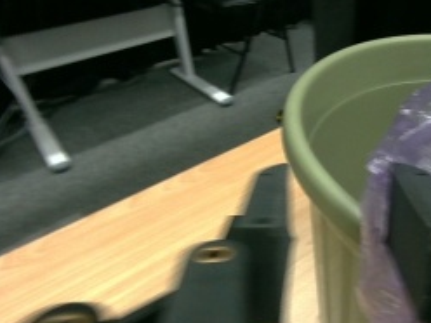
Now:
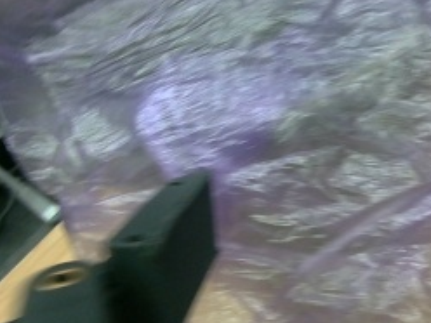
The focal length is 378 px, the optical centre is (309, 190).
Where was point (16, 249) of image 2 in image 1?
[5, 179]
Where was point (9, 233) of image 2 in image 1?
[6, 161]
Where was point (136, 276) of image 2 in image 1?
on the gripper
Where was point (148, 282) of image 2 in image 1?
on the gripper
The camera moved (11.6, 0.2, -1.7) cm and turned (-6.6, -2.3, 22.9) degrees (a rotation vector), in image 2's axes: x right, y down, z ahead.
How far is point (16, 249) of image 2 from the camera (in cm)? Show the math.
In image 1: (5, 179)
Lens distortion: small
Corrected for the turn = (5, 179) rotated by (6.6, 2.3, -22.9) degrees = (42, 250)
Parallax in x = 42 - 16 = 26 px
Pixels from centre = 42 - 309 = -267 px
Depth = (focal length × move right - pixels from centre × move ahead) / parallax = (378 × 11.6 - (-267) × (-1.7)) / 26 = (4384.8 - 453.9) / 26 = 3930.9 / 26 = 151.2 cm
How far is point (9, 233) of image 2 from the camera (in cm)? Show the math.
In image 1: (6, 161)
Lens distortion: small
Corrected for the turn = (6, 161) rotated by (6.6, 2.3, -22.9) degrees = (34, 234)
Parallax in x = 34 - 9 = 25 px
Pixels from centre = 34 - 309 = -275 px
Depth = (focal length × move right - pixels from centre × move ahead) / parallax = (378 × 11.6 - (-275) × (-1.7)) / 25 = (4384.8 - 467.5) / 25 = 3917.3 / 25 = 156.7 cm
